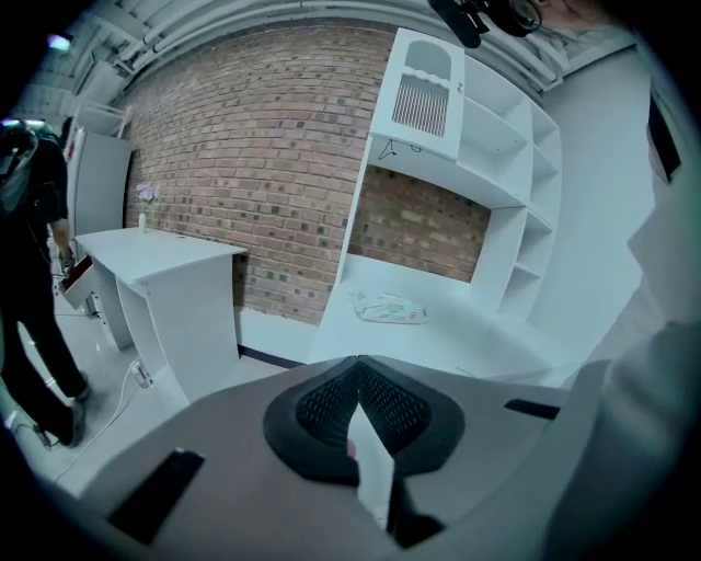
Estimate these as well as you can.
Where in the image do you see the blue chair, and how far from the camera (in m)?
can't see any blue chair
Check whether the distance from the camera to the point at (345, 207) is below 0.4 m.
no
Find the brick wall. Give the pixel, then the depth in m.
(262, 165), 0.693 m
